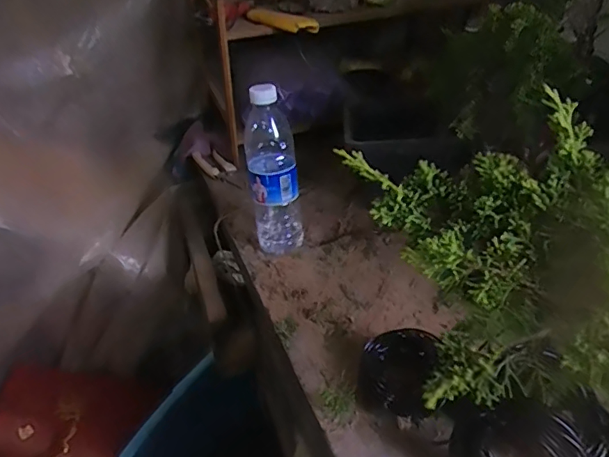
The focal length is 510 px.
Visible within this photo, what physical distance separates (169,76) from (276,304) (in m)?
0.629

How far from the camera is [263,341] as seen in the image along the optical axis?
0.676 meters

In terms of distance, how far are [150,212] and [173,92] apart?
316 mm

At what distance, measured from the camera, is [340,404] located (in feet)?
1.498

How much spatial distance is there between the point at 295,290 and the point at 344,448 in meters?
0.210

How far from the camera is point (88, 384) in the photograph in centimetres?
92.5

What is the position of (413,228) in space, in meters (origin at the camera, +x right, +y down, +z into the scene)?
(0.047, 0.000, 0.216)

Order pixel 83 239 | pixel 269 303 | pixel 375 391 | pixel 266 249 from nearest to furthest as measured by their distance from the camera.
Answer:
pixel 375 391, pixel 269 303, pixel 266 249, pixel 83 239

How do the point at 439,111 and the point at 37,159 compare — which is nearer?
the point at 439,111

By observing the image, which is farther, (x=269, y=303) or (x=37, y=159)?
(x=37, y=159)

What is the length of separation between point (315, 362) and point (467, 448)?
0.585 ft

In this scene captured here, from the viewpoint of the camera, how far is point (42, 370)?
2.851 ft

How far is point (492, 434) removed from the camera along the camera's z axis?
1.194 feet

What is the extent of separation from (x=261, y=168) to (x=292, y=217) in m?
0.078

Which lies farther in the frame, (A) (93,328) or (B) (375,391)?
(A) (93,328)

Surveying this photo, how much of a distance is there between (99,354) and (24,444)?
0.576 feet

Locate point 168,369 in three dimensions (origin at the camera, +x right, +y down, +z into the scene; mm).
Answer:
(-260, 270, 974)

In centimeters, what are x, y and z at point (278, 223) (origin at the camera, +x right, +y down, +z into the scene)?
(-3.5, -0.7, 68.0)

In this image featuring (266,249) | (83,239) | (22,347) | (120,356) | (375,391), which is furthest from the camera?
(120,356)

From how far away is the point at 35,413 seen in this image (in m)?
0.897

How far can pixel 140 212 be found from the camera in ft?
2.801

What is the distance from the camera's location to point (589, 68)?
596 millimetres

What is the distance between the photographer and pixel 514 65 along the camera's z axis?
1.655 feet
